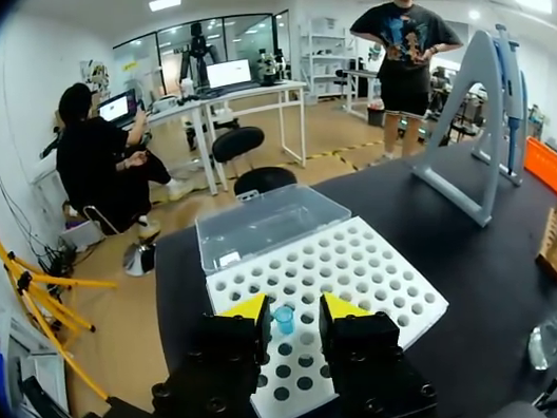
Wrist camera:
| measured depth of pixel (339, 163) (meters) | 1.98 |
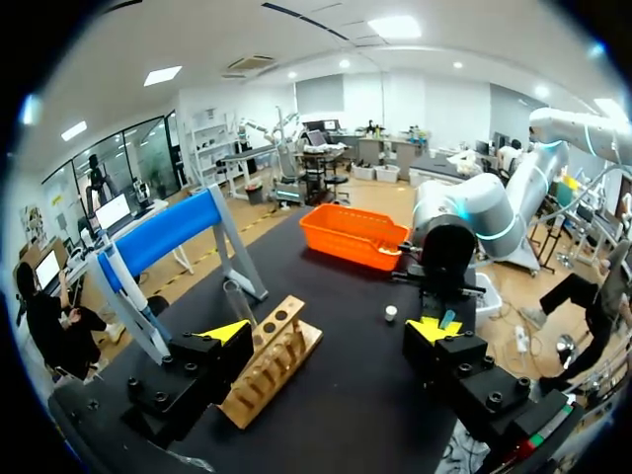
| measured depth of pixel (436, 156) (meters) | 2.02 |
